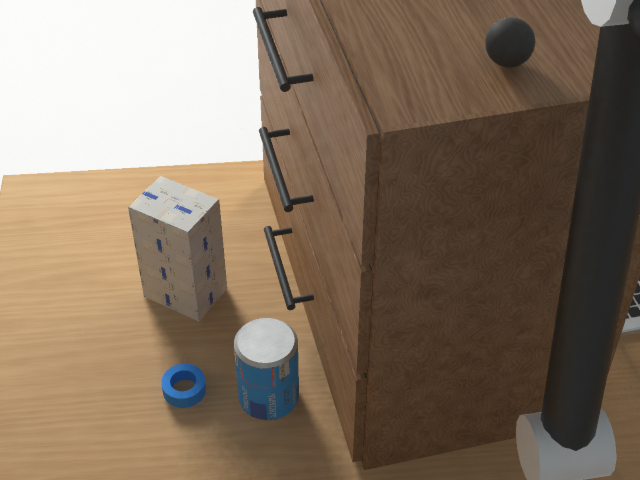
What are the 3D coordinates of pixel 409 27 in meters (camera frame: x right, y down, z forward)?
(0.082, -0.195, 0.960)

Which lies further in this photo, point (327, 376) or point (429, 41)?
point (327, 376)

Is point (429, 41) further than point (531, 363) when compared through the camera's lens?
No

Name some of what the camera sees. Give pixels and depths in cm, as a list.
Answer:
- ball (510, 42): 88.5 cm
- box (179, 247): 127.9 cm

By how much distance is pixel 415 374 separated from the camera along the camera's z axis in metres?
1.101

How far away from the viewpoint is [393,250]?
956 mm

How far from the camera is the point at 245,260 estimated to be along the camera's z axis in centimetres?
144.5

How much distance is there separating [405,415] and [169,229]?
1.191ft

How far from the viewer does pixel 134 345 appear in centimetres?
133.9

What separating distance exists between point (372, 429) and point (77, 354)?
41.0 cm

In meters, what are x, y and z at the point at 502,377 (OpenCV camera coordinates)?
(0.200, 0.151, 1.145)

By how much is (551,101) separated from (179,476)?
0.618 metres

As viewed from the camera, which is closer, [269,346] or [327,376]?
[269,346]

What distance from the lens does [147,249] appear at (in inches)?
51.91

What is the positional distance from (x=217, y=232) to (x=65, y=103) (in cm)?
175.2

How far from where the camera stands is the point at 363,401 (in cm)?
112.8

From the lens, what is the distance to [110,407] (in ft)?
4.171

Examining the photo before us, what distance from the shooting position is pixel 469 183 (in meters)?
0.919
